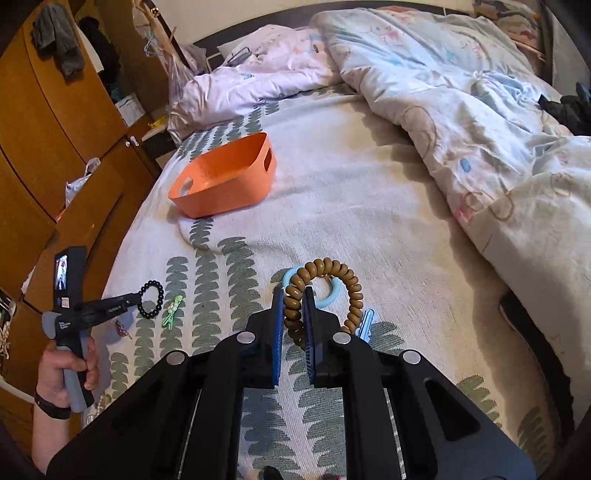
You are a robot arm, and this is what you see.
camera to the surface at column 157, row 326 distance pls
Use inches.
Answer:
11.0
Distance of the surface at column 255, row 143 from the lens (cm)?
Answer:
41.3
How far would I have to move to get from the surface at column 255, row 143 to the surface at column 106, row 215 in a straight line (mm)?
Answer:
937
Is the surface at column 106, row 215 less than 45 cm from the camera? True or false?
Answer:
false
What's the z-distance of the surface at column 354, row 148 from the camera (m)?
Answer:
0.399
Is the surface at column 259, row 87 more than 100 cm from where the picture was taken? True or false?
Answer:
false
